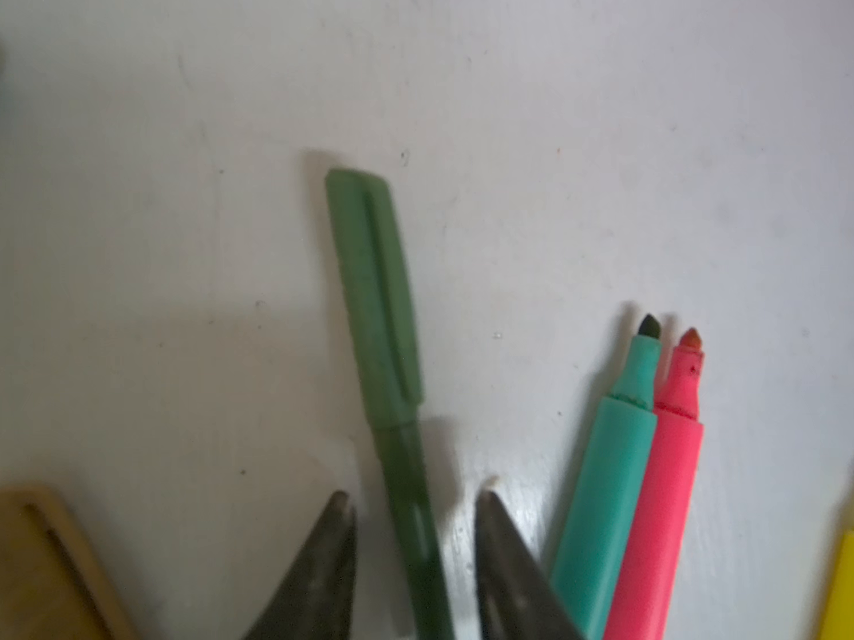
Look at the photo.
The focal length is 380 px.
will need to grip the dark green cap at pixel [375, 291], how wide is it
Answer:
Looks like 0.6 inches.
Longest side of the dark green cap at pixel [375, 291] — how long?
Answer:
2.4 inches, roughly.
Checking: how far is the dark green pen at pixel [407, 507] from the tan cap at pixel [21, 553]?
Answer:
approx 3.1 inches
